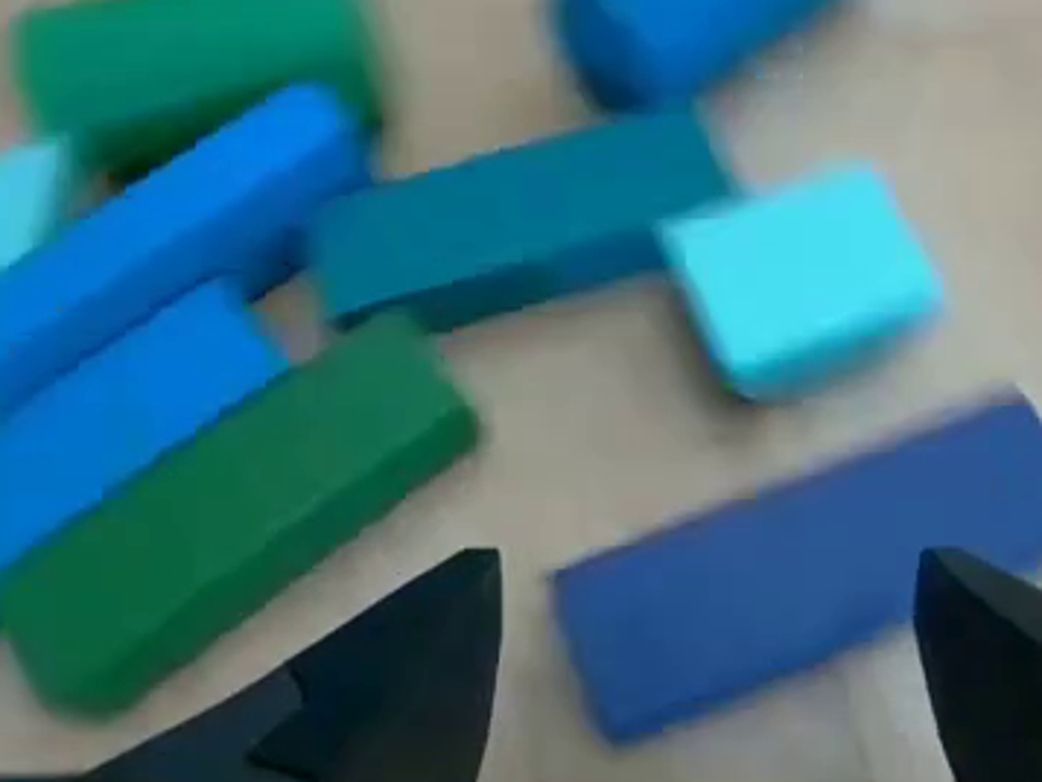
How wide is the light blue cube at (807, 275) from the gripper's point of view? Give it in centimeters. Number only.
3.7
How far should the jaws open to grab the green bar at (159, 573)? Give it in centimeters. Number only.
2.6
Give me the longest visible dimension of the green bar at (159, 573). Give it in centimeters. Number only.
7.2
